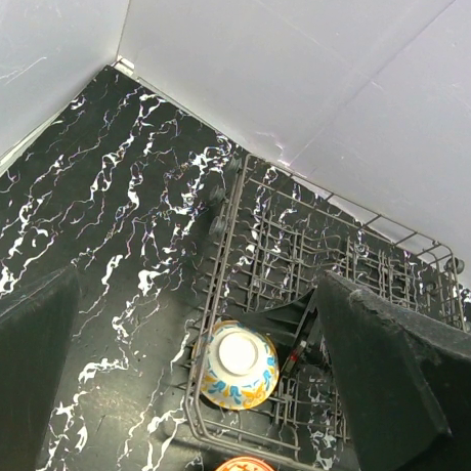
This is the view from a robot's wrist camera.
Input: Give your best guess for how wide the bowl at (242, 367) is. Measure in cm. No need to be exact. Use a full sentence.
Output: In reality, the bowl at (242, 367) is 10 cm wide.
